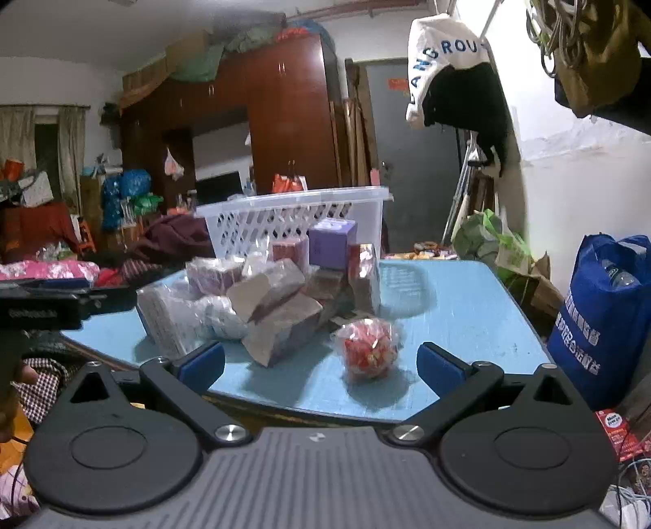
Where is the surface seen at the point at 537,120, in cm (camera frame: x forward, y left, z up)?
(78.3, -77.2, 54.4)

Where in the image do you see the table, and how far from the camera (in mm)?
[448, 301], 338 mm

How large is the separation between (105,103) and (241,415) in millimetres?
4637

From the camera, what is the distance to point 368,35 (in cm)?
248.8

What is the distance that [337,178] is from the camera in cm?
251.5

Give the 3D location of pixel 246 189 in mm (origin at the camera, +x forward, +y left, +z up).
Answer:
(3076, 806, 873)

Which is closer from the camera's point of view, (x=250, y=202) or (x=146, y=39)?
(x=250, y=202)

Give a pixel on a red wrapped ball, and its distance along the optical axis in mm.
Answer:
[368,350], 205 mm

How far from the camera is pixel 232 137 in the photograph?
313.6 centimetres

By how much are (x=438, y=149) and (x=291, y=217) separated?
262.0cm

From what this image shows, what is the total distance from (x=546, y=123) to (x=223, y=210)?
103.4cm

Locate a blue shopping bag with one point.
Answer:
[606, 317]

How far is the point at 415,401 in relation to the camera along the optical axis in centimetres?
18.4

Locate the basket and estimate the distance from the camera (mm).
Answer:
[293, 215], 391 mm

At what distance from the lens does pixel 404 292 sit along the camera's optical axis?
381 millimetres

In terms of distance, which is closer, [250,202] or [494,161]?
[250,202]

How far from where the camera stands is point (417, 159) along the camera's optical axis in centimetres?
258.5

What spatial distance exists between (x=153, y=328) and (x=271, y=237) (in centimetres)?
21.3

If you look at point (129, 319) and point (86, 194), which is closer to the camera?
point (129, 319)

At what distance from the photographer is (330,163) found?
98.13 inches

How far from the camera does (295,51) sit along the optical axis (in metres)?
2.239
